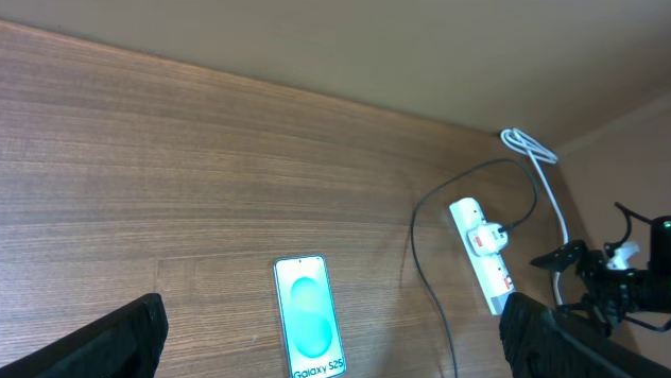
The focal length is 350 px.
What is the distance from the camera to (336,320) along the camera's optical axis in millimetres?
436

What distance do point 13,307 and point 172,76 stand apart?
0.317 m

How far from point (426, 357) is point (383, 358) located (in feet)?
0.241

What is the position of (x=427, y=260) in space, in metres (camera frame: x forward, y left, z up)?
(0.559, -0.150, -0.117)

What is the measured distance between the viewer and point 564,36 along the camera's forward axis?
1.815 ft

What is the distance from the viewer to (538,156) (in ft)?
2.844

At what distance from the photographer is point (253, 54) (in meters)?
0.505

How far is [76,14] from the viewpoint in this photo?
16.09 inches

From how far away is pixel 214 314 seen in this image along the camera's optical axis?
378 mm

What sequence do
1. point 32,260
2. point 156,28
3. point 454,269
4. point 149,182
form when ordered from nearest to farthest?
point 32,260 < point 149,182 < point 156,28 < point 454,269

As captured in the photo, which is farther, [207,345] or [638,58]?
[638,58]

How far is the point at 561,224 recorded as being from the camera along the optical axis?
0.804 meters

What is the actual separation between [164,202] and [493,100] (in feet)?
2.073

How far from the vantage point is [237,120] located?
49.6 cm

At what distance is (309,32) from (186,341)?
417 mm

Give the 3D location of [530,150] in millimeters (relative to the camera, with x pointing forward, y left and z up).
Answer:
(846, -483, 96)

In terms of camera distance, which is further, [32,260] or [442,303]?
[442,303]

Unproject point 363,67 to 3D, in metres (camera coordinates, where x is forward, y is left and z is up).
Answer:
(0.564, -0.046, 0.199)

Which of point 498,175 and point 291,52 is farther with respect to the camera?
point 498,175

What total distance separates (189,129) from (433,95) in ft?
1.452

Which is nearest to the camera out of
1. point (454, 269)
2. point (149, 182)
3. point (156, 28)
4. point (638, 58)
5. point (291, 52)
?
point (149, 182)

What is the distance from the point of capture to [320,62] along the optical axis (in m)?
0.537

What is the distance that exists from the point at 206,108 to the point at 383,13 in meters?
0.278
